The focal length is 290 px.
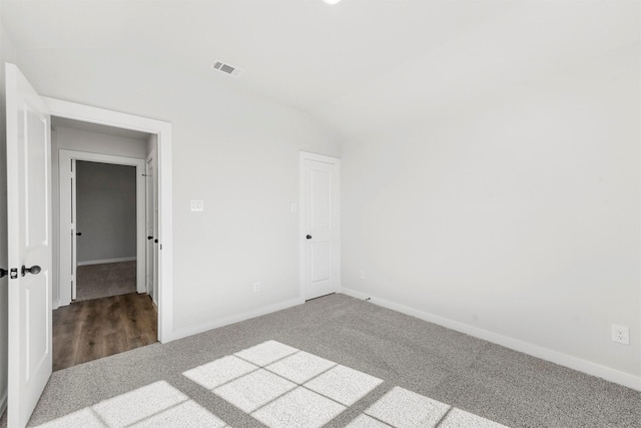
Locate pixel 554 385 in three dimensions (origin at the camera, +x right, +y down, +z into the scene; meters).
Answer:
(1.70, 1.25, 2.12)

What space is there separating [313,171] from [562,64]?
2786 mm

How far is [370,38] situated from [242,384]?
283 centimetres

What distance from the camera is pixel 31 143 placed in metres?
1.84

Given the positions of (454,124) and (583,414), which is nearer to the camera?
(583,414)

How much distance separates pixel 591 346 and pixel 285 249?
3.05 m

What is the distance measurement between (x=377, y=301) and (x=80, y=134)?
15.4 ft

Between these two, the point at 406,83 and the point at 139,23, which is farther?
the point at 406,83

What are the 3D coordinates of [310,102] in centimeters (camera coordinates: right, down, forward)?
(-12, -140, 368)

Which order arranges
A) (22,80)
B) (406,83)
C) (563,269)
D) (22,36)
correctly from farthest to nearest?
(406,83) → (563,269) → (22,36) → (22,80)

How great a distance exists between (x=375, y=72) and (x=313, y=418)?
9.67 feet

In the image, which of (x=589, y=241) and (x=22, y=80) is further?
(x=589, y=241)

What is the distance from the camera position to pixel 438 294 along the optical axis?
10.9 ft

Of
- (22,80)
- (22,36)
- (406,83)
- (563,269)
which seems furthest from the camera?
(406,83)

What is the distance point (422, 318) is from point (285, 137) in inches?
109

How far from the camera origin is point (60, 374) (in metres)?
2.26

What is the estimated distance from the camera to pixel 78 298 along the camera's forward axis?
4328 millimetres

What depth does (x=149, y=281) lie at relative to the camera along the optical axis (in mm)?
4457

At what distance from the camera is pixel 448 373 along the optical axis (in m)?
2.28

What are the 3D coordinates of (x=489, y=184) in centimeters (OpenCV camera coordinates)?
(166, -29, 287)

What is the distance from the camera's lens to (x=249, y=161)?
3420mm

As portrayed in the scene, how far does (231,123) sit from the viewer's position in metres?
3.27

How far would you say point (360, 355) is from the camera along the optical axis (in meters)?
2.56
